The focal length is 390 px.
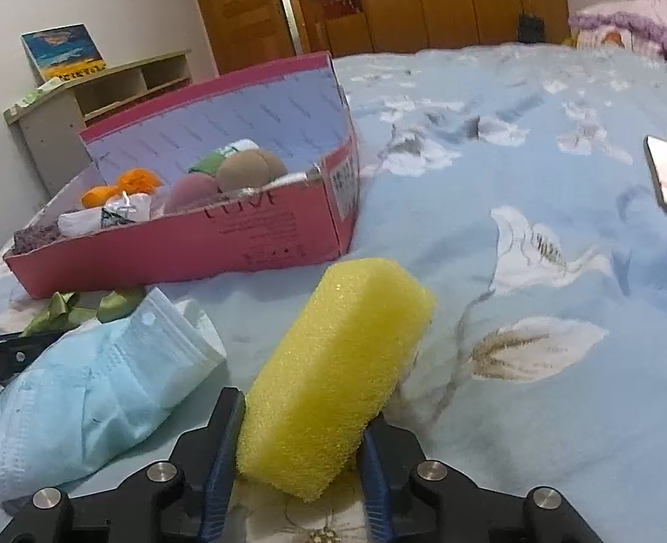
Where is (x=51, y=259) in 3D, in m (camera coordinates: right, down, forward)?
(-0.200, -0.012, 0.226)

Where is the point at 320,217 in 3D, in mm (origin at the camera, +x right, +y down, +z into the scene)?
(-7, -27, 197)

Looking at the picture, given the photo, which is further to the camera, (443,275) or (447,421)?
(443,275)

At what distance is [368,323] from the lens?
0.100m

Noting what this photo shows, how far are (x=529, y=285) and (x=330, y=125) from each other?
0.238m

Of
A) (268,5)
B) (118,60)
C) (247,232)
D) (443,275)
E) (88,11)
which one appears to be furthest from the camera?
(268,5)

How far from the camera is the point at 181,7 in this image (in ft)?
8.384

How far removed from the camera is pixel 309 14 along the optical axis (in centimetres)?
282.4

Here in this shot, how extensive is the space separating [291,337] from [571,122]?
1.313 feet

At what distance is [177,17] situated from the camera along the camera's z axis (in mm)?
2502

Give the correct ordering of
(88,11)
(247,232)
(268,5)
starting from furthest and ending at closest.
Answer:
(268,5) → (88,11) → (247,232)

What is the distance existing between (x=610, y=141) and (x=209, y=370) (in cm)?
41.3

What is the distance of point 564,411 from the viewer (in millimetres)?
99

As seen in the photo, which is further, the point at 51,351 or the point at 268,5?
the point at 268,5

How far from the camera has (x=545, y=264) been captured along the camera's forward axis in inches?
6.38

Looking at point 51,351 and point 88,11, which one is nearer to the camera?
point 51,351

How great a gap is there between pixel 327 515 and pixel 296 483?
0.016 m

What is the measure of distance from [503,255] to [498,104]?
339 mm

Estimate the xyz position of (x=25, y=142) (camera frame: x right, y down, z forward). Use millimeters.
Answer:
(-1315, -597, 1235)

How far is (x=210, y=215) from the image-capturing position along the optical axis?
194mm

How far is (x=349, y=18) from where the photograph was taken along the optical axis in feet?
8.468

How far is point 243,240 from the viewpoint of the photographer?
0.669 feet

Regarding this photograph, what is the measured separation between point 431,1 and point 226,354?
10.002ft
